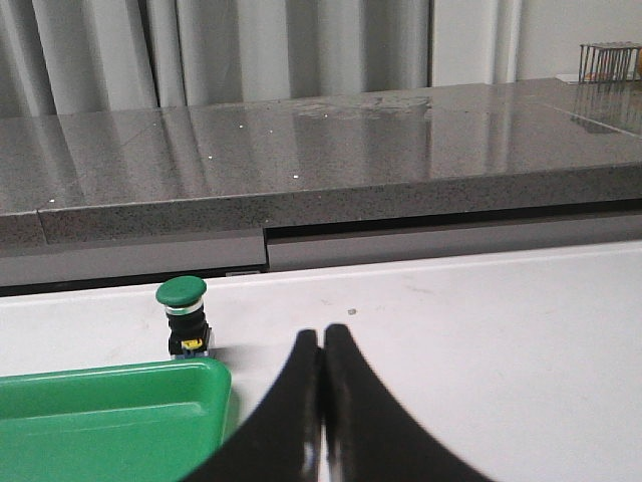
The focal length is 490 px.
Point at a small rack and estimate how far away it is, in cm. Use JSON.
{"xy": [611, 59], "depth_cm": 105.6}
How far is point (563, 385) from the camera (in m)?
0.375
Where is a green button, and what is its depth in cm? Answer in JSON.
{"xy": [183, 316], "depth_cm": 38.3}
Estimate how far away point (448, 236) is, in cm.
56.4
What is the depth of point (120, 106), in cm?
111.1
